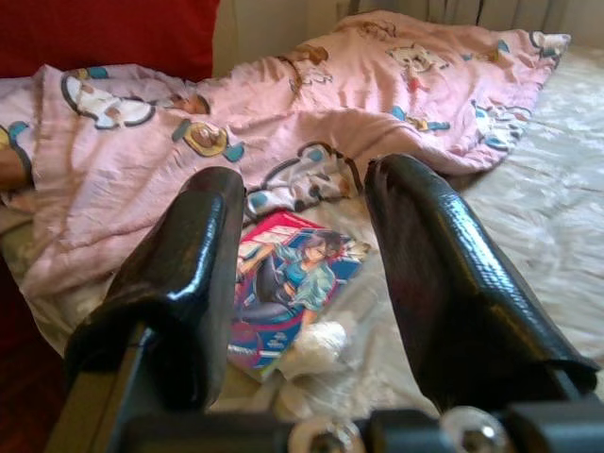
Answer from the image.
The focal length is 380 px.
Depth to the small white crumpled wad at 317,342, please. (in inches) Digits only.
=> 13.9
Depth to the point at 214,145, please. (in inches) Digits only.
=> 23.9
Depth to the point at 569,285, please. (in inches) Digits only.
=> 18.2
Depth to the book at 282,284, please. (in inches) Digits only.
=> 17.4
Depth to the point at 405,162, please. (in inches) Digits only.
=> 3.3
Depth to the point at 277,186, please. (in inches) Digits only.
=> 22.2
